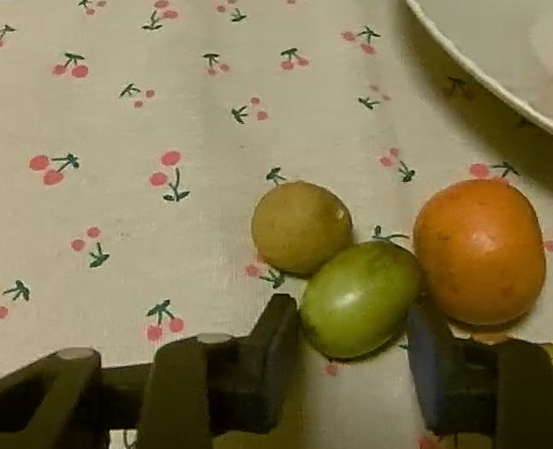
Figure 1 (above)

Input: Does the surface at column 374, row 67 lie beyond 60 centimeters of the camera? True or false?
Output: False
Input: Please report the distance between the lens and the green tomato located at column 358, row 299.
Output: Approx. 16.0 centimeters
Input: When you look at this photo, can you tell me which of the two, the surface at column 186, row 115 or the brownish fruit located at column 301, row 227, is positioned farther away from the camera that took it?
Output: The surface at column 186, row 115
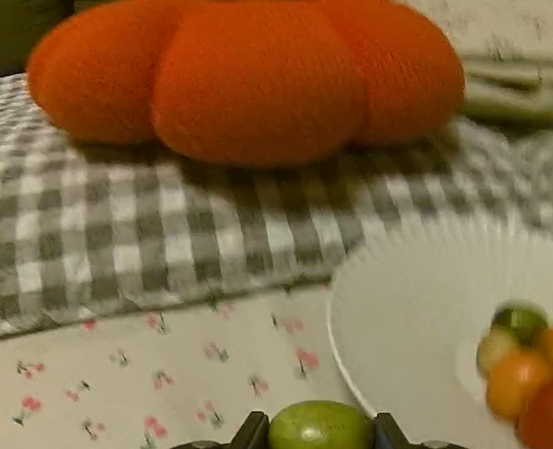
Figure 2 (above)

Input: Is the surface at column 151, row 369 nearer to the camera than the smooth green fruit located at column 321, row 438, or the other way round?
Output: The smooth green fruit located at column 321, row 438
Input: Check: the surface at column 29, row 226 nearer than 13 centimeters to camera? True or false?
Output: False
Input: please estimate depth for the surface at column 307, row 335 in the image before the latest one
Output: Approx. 16.9 centimeters
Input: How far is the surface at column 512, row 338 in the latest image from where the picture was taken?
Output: Approx. 22.4 centimeters
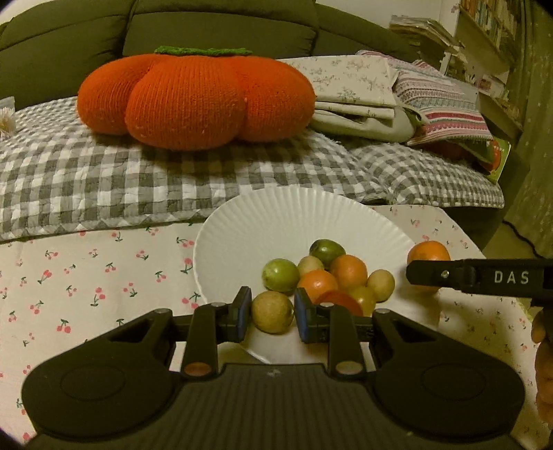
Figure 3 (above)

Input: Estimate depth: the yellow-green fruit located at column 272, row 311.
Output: Approx. 14.6 centimeters
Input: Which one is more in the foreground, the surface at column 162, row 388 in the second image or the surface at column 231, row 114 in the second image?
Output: The surface at column 162, row 388 in the second image
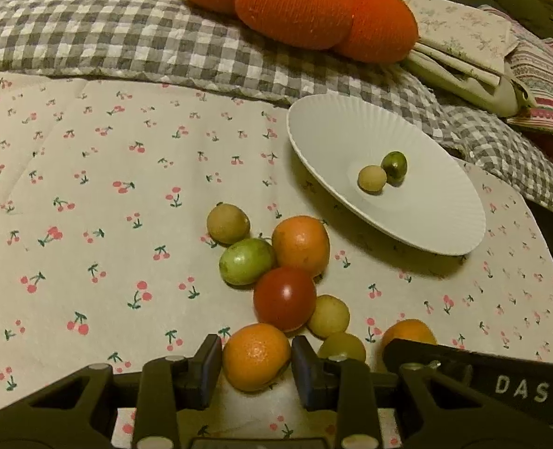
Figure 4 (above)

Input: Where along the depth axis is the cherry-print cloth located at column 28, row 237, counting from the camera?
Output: Approx. 18.6 centimeters
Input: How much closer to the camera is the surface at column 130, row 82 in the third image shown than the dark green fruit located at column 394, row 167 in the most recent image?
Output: 12.2 centimeters
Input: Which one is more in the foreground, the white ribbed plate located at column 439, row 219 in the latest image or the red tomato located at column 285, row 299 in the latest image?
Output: The red tomato
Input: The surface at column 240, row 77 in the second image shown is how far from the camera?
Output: Approx. 25.7 centimeters
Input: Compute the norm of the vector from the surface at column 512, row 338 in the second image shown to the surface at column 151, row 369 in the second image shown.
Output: Approx. 19.1 centimeters
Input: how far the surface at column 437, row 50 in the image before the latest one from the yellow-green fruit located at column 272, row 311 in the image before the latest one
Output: Approx. 129.0 centimeters
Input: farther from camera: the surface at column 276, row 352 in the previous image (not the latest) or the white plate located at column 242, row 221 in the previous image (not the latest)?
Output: The white plate located at column 242, row 221 in the previous image (not the latest)
